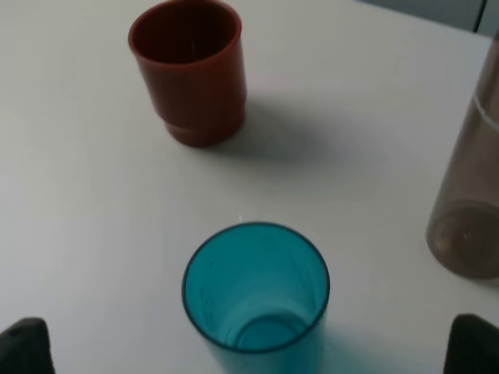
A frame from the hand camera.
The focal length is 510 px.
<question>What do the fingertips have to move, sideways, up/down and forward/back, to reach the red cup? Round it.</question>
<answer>Left 3 centimeters, up 3 centimeters and forward 33 centimeters.</answer>
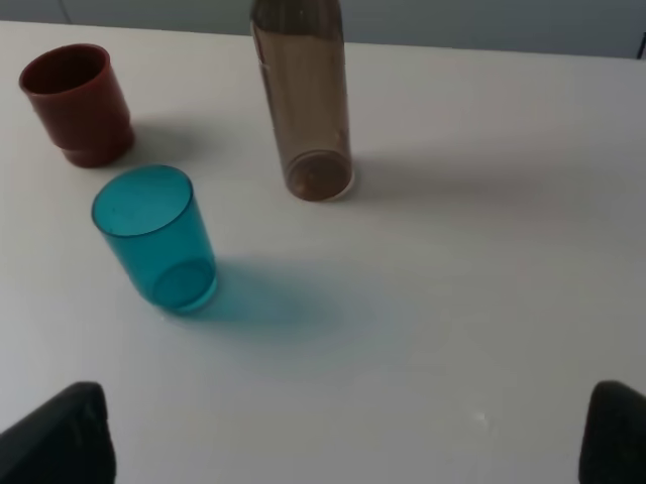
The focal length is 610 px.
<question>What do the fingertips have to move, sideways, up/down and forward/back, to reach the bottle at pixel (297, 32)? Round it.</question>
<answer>Left 1 centimeter, up 4 centimeters and forward 34 centimeters.</answer>
